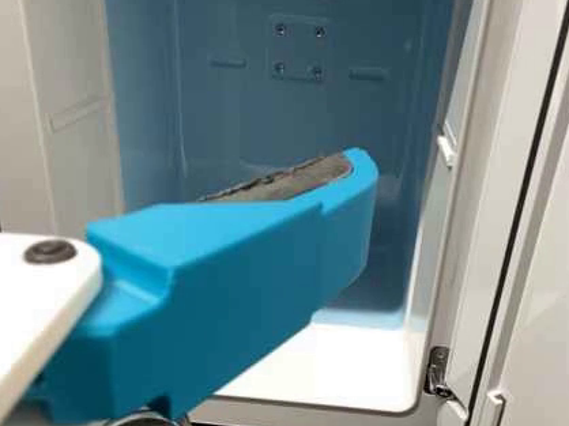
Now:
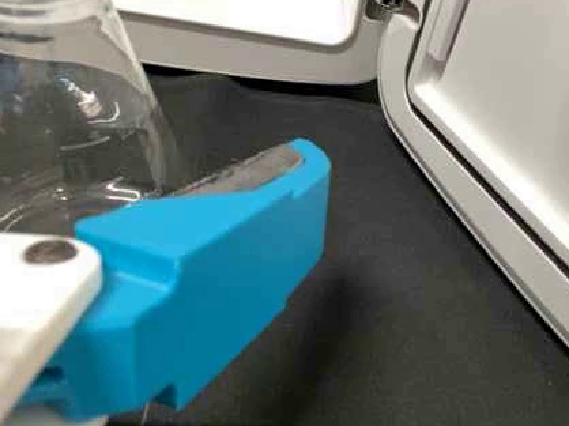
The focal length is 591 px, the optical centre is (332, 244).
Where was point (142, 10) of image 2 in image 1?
[254, 392]
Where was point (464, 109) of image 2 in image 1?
out of view
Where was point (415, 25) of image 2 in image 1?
[464, 416]
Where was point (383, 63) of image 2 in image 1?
out of view
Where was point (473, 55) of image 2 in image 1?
out of view
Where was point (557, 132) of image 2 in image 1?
out of view
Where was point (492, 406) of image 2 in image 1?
out of view
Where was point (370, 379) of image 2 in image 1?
out of view
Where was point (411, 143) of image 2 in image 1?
out of view
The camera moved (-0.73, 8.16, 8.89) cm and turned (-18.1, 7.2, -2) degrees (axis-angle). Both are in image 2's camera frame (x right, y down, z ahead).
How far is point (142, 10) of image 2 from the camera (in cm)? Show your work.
Match in image 1: (254, 392)
Lens distortion: small
With the camera's turn undone = (254, 392) rotated by (18.1, -7.2, 2) degrees = (178, 199)
Shift in y = 199 - 10 = 189 px
Pixels from centre = 199 - 244 = -45 px
Depth = (focal length × move down - pixels from centre × move ahead) / shift = (591 × 8.16 - (-45) × 8.89) / 189 = (4822.56 - (-400.05)) / 189 = 5222.61 / 189 = 27.6 cm
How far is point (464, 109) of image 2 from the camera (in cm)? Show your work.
Match in image 1: out of view, so can't triangulate
Estimated depth ≈ 23.8 cm
